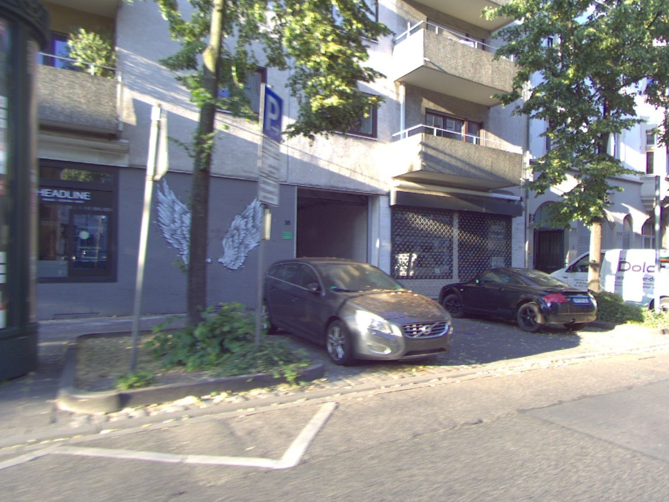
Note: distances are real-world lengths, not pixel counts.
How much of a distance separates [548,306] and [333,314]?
5.36m

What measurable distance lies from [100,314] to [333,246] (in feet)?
27.7

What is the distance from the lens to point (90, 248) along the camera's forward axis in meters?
10.3

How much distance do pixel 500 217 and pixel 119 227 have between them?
13.6m

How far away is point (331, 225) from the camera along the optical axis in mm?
16717

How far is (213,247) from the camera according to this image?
11.7 meters

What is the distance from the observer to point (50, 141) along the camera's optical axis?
32.3 ft

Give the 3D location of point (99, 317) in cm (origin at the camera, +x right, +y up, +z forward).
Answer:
(-530, -143, 1004)

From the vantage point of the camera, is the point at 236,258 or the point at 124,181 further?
the point at 236,258

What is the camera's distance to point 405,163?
45.3 feet

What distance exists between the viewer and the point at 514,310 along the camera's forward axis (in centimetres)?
1002

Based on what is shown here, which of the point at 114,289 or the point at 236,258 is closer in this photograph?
the point at 114,289

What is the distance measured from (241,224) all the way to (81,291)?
4.04 metres

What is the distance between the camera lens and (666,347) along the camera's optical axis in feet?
26.6

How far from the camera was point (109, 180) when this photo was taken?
40.9 ft

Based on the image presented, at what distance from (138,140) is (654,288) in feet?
43.4

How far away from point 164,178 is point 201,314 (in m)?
5.99

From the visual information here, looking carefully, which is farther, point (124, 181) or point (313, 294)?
point (124, 181)

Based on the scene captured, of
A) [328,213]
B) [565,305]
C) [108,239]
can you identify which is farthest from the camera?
[328,213]

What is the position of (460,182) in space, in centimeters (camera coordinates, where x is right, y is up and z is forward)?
(461, 239, 1630)

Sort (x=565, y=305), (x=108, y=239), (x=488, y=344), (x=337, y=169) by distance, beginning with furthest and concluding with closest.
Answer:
(x=337, y=169) → (x=108, y=239) → (x=565, y=305) → (x=488, y=344)

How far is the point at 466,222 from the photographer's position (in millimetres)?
19448

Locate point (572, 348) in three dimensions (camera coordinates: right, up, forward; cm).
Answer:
(414, -163, 773)
